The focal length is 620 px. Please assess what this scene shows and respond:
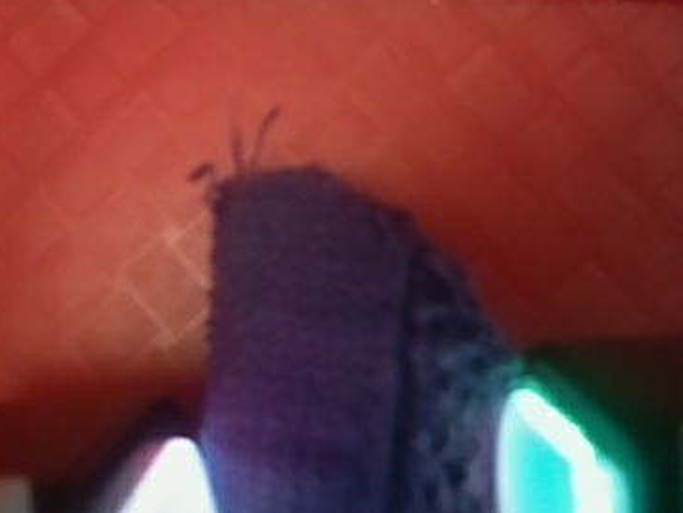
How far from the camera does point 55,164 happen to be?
0.241 ft

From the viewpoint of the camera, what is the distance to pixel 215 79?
0.071 metres

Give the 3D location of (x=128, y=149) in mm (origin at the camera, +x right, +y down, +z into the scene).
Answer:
(-25, -13, 72)

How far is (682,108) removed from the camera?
0.064 metres

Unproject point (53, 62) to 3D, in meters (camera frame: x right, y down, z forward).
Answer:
(-0.035, -0.023, 0.073)

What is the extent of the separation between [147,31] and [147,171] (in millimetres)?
17

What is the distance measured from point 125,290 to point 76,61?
28 millimetres

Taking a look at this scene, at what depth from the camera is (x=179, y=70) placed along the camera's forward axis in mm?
71

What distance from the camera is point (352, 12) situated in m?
0.069

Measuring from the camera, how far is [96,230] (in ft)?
0.240

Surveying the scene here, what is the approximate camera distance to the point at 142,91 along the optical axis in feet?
0.236

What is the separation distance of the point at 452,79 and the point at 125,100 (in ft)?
0.125

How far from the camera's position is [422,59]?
0.068 meters

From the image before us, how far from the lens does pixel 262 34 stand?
7.0 centimetres

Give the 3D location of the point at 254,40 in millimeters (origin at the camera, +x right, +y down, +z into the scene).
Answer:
(-10, -25, 70)

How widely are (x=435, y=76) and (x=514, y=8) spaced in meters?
0.012

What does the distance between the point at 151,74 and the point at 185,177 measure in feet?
0.043
